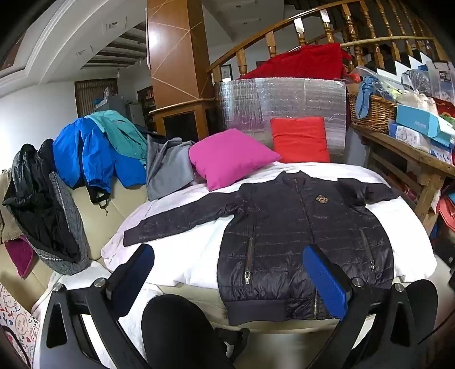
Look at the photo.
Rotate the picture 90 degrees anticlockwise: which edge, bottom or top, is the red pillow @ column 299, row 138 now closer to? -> Top
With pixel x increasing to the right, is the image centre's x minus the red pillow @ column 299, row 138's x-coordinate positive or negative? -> Negative
